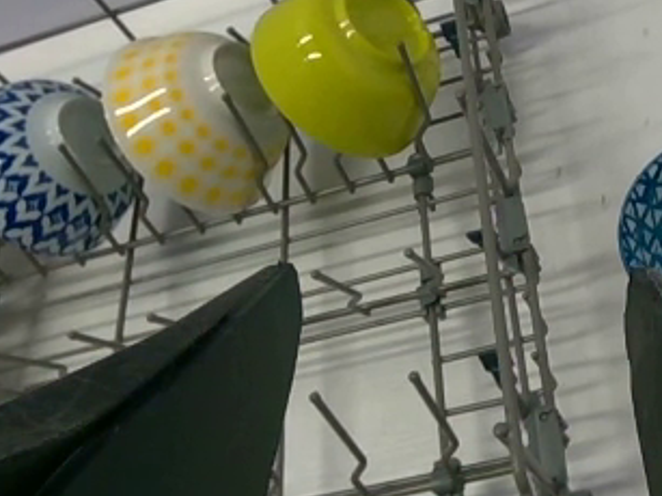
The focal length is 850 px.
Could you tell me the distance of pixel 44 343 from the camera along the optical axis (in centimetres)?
59.7

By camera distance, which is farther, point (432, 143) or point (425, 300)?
point (432, 143)

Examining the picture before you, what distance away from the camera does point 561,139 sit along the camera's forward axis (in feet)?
1.69

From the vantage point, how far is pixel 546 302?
1.525 ft

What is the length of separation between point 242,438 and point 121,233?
0.51 m

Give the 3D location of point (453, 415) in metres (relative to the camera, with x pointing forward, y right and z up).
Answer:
(0.436, 0.063, -0.085)

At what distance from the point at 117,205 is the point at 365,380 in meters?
0.20

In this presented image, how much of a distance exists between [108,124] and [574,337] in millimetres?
283

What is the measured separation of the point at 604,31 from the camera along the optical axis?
21.39 inches

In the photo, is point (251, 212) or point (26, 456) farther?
point (251, 212)

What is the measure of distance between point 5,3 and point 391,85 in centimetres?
45.5

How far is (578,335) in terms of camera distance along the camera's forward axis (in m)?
0.45

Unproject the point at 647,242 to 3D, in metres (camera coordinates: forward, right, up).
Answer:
(0.418, 0.163, 0.002)

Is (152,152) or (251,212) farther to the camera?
(251,212)

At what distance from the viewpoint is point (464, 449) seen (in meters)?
0.43

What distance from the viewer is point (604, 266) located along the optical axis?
1.509 feet

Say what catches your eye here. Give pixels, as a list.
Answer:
- rack (492, 134)

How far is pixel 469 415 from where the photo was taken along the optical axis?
0.44m
